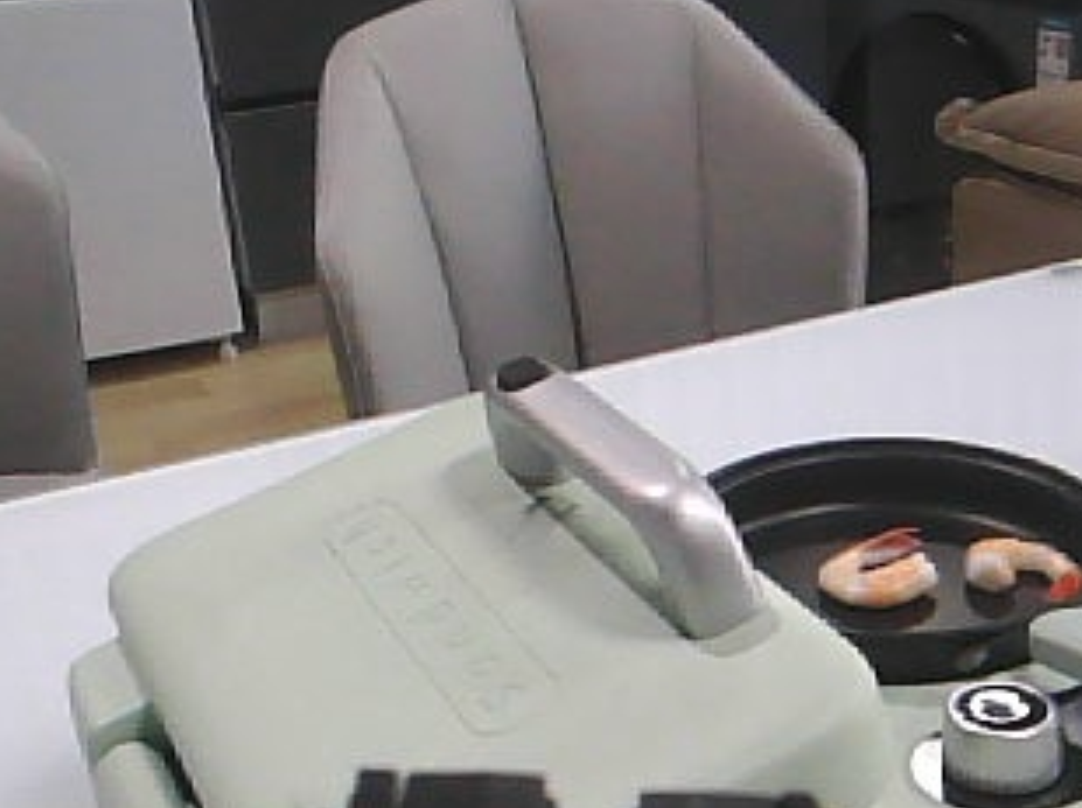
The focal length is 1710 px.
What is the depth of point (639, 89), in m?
1.49
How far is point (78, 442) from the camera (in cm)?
173.2
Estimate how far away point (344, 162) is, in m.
1.37
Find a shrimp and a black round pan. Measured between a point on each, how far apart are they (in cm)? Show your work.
Shrimp: at (877, 575), depth ≈ 61.1 cm
Black round pan: at (817, 498), depth ≈ 68.1 cm
Difference in the image plane ≈ 3.0 cm
Depth difference = 68.1 - 61.1 = 7.0 cm
Total distance = sqrt(difference in the image plane^2 + depth difference^2) = sqrt(3.0^2 + 7.0^2) = 7.6 cm
